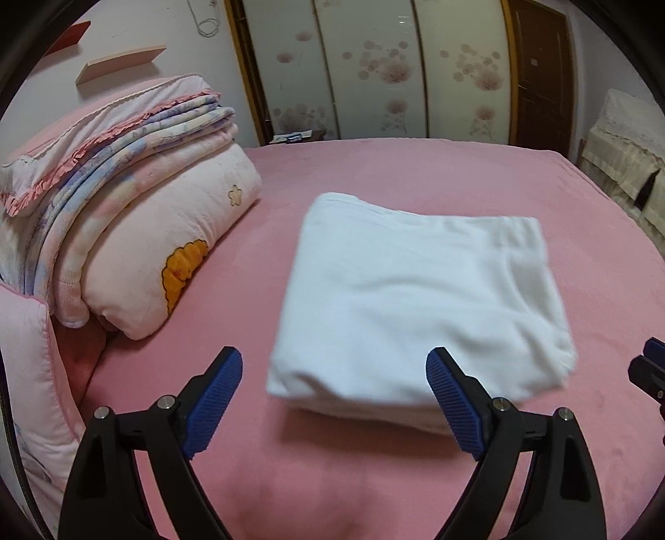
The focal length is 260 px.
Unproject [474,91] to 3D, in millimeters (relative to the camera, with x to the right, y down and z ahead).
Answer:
(1030, -1374, 1227)

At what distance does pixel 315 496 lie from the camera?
219 mm

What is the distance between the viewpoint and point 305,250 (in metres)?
0.237

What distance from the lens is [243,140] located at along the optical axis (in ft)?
5.568

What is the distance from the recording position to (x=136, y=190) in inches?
14.43

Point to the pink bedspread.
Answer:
(416, 175)

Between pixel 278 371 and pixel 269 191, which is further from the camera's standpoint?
pixel 269 191

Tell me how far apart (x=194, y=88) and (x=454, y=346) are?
30.06 inches

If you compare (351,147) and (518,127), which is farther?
(518,127)

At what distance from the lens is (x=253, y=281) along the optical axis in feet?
1.654

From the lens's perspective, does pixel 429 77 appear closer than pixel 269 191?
No

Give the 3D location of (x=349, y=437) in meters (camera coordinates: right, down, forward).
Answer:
(0.023, 0.188, 0.271)

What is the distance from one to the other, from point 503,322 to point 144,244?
0.555m

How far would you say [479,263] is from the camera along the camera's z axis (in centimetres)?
19.6

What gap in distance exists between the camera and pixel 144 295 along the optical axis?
1.308ft

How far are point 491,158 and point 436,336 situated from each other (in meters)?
1.069

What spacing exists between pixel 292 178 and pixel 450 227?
80.4 centimetres

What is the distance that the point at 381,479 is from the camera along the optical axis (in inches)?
8.90

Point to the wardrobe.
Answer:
[374, 67]
